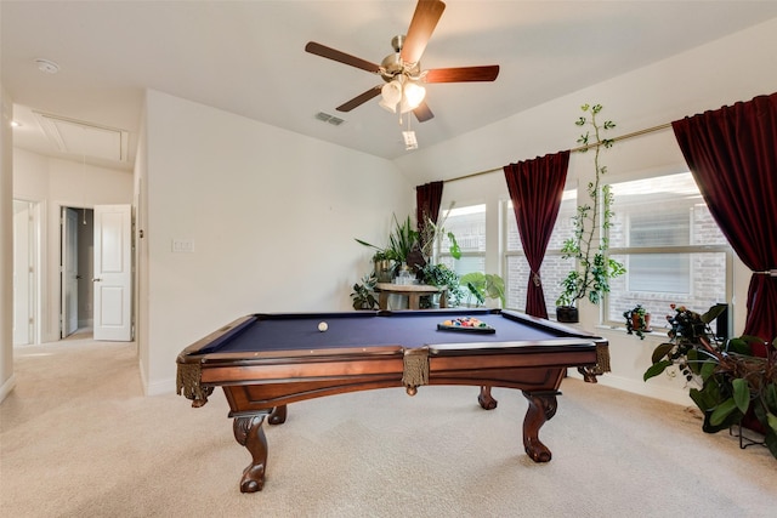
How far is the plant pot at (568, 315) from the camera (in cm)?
323.8
